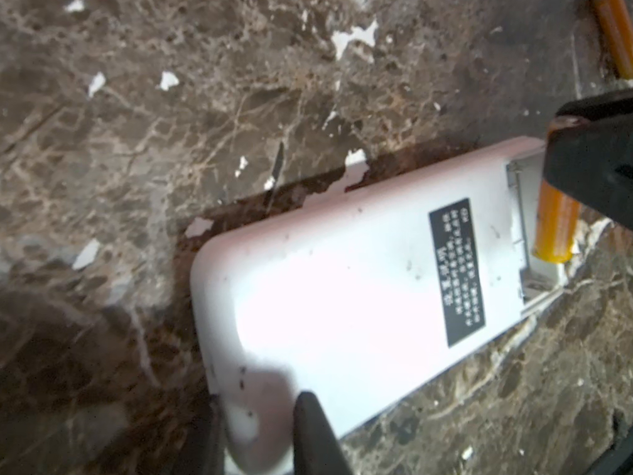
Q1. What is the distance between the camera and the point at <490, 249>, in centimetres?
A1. 13.8 cm

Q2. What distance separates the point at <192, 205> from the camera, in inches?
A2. 3.9 in

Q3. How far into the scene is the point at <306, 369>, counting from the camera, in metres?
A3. 0.103 m

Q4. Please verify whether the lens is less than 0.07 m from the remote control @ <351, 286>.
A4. No

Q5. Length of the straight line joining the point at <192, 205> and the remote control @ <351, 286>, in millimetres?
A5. 43 mm

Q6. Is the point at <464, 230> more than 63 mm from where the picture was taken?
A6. Yes

